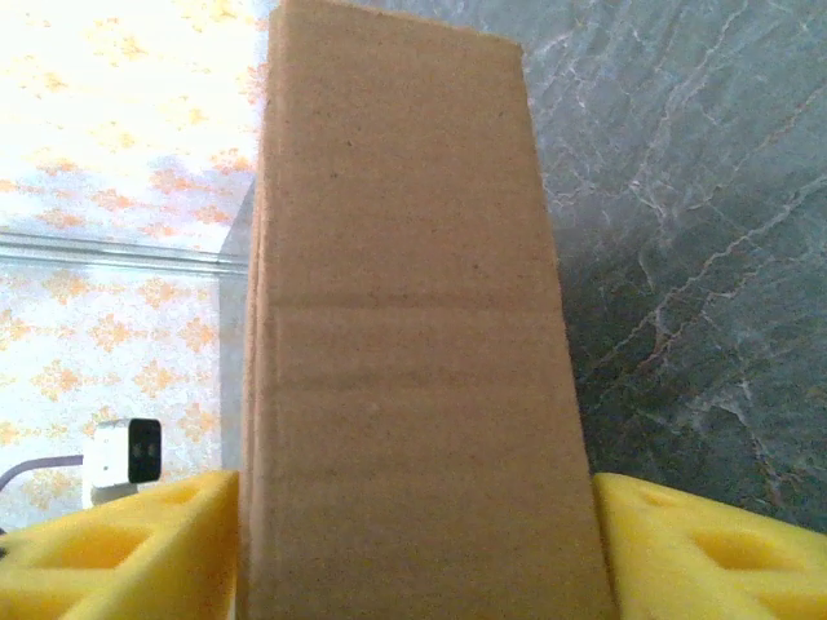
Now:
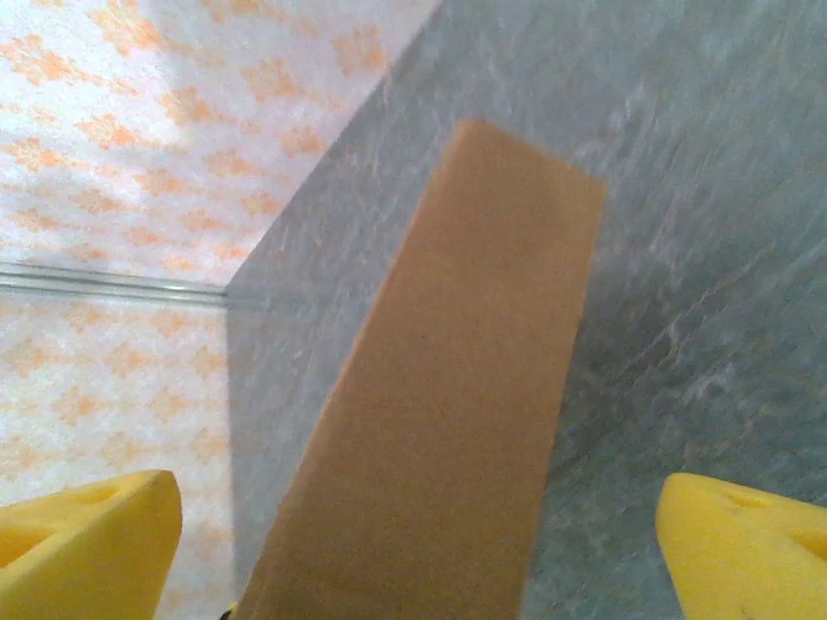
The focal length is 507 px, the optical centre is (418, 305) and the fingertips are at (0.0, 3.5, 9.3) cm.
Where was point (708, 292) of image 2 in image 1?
[714, 259]
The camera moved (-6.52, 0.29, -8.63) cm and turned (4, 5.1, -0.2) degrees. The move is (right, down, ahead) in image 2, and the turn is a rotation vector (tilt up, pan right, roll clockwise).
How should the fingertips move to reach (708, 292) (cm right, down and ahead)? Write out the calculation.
In image 1: (714, 259)
Lens distortion: small
With the camera's turn undone = (714, 259) rotated by (-4, -5.1, 0.2) degrees = (655, 297)
Disparity in x = 655 - 708 = -53 px
Pixels from centre = 655 - 418 = 237 px
Depth = (focal length · move right - pixels from centre · move ahead) / disparity = (507 · (-6.52) - 237 · (-8.63)) / (-53) = (-3305.64 - (-2045.31)) / (-53) = -1260.33 / (-53) = 23.8 cm
Right of the camera ≈ 13.8 cm
Down from the camera ≈ -0.6 cm
Offset = (right, down, depth) - fingertips = (13.8, -0.6, 23.8) - (0.0, 3.5, 9.3) = (13.8, -4.1, 14.5) cm
Would the fingertips close on that exact spot? no
